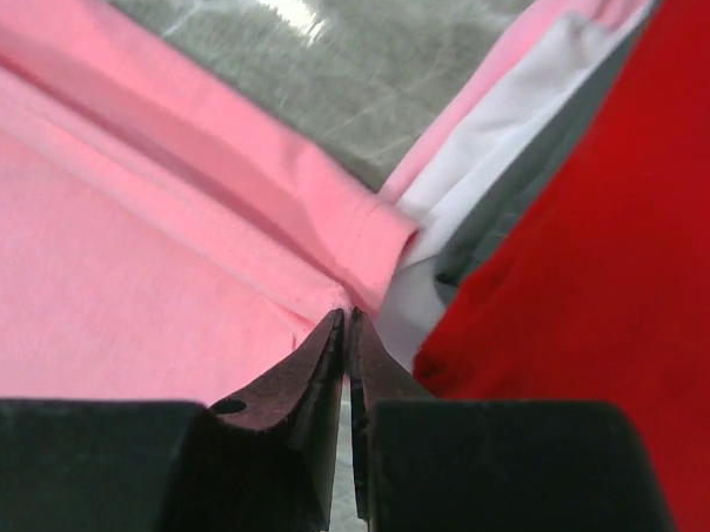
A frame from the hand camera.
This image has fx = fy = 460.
> How much distance separates the camera from point (14, 362)? No need to be exact. Don't use digits.
twenty-three centimetres
> If you stretched a string from point (120, 330) straight to point (223, 29), how long would it be? No need to be exact. Don't use digits.
fourteen centimetres
> 23 centimetres: is point (691, 132) farther than that from the camera?
no
> What's the camera's distance to point (120, 330)? No need to be exact. Don't use digits.
twenty-two centimetres
> Of point (223, 29) and point (529, 321), which one is farther from the camera?
point (223, 29)
> Which lies at a shorter distance from the camera: point (618, 242) or point (497, 98)?
point (618, 242)
